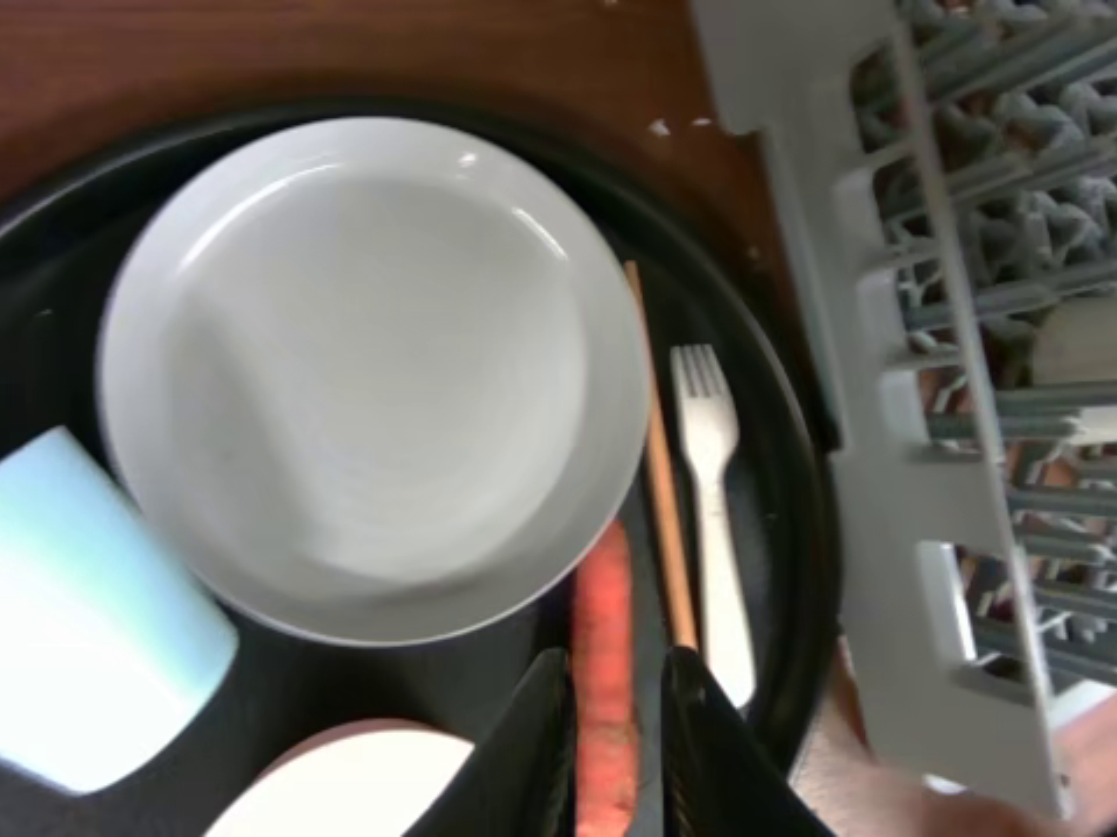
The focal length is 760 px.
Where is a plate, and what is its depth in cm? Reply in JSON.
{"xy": [373, 380], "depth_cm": 28.1}
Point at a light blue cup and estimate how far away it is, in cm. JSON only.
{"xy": [57, 640], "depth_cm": 19.1}
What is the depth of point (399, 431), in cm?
28.4
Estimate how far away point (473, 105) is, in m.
0.302
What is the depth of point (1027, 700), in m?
0.284
